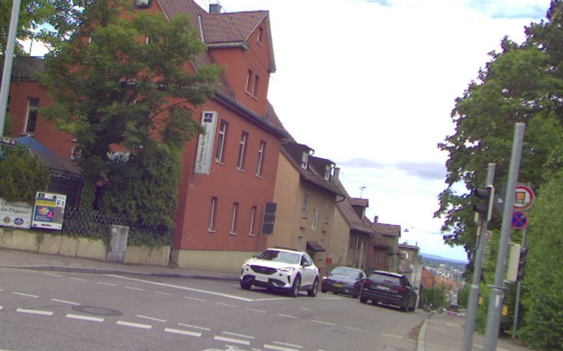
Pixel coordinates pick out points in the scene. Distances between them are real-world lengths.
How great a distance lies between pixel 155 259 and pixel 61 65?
305 inches

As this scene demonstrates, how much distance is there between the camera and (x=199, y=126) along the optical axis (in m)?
20.6

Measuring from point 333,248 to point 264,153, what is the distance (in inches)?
954

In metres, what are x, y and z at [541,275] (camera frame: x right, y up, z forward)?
(5.47, -2.08, 13.03)

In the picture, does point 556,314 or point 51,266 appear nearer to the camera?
point 556,314

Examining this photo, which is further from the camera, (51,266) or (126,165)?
(126,165)

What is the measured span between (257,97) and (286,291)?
532 inches

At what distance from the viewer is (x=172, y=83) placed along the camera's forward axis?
64.2ft

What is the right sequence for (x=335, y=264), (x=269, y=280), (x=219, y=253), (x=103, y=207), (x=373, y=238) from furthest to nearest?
(x=373, y=238)
(x=335, y=264)
(x=219, y=253)
(x=103, y=207)
(x=269, y=280)

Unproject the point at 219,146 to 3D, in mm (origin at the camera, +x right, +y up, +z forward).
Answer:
(-2911, 1243, 26135)

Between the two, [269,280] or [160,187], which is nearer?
[269,280]

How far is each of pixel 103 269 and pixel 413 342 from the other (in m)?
8.72

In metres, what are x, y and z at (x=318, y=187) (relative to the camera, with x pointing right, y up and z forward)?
(2.51, -0.89, 41.92)

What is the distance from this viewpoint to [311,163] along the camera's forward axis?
45227mm

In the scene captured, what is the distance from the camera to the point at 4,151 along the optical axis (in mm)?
17941

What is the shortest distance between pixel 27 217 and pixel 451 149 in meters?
31.4

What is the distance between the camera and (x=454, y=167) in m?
40.0

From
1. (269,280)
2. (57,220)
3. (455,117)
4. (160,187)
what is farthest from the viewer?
(455,117)

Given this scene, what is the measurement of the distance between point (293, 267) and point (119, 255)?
18.8 ft

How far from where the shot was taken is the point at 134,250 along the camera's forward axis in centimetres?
1980

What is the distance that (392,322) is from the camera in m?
15.4

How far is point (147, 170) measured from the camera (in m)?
20.1

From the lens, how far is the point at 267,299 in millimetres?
15363
